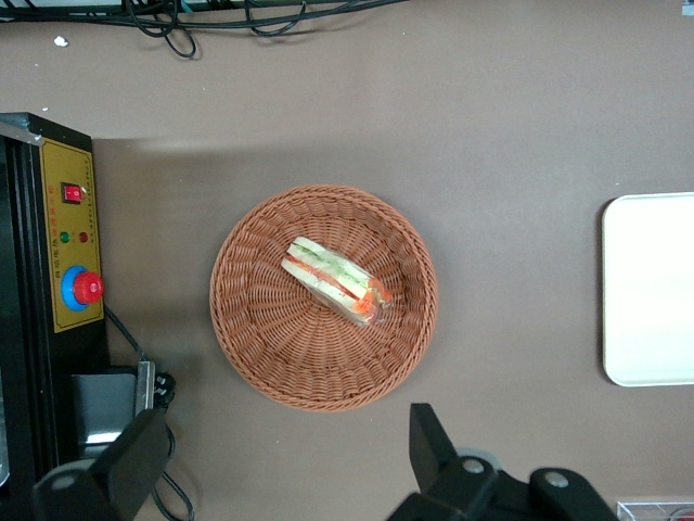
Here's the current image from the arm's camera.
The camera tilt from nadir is 3 deg.
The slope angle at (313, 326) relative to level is 2 deg.
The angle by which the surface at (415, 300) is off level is 60 deg.
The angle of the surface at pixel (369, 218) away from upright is 27 deg.
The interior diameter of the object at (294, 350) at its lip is 10.8 inches.
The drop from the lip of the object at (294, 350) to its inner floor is 1.7 inches.
